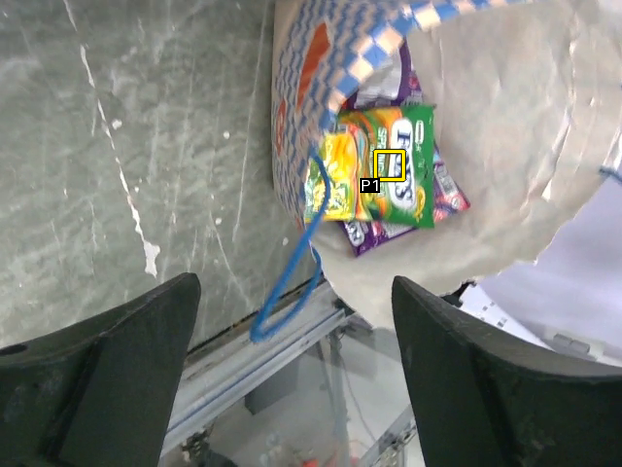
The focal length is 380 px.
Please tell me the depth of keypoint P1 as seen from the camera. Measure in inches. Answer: 15.4 inches
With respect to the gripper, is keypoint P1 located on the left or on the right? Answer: right
